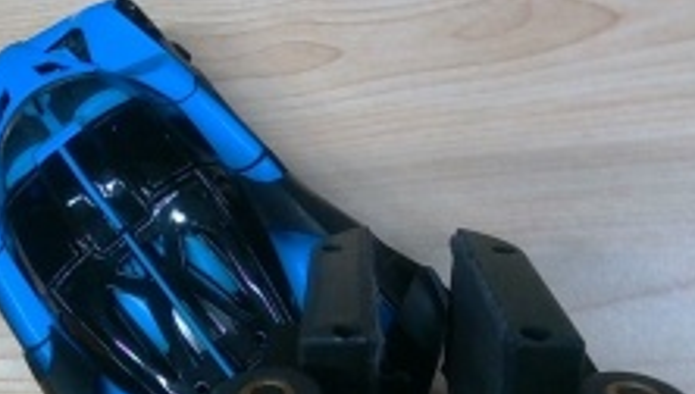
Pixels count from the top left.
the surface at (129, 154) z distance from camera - 117 mm.
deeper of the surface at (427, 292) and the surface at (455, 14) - The surface at (455, 14).
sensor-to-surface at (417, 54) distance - 172 mm.
